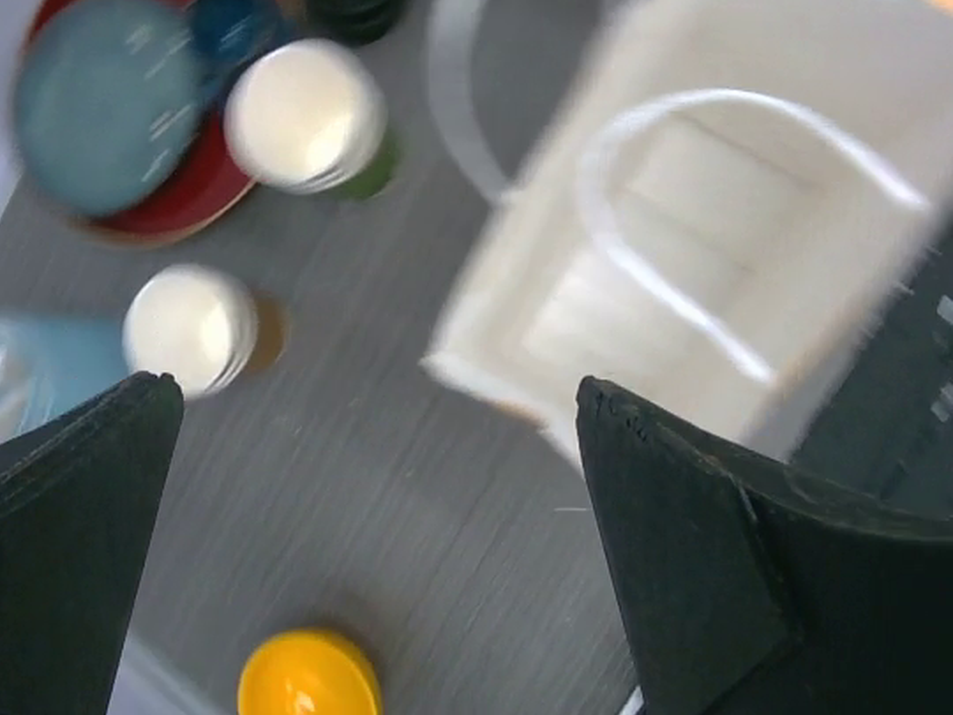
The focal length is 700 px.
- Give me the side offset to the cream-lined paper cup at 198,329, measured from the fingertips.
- 128 millimetres left
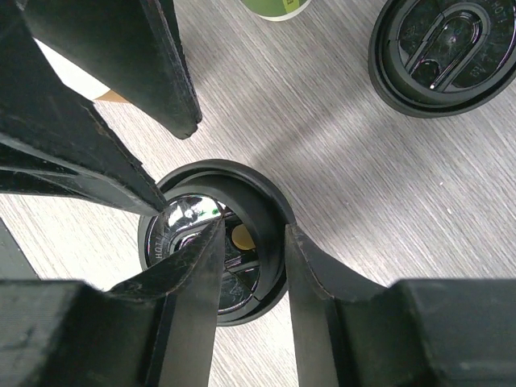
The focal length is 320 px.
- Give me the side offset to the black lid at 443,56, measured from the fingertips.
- 111 millimetres right
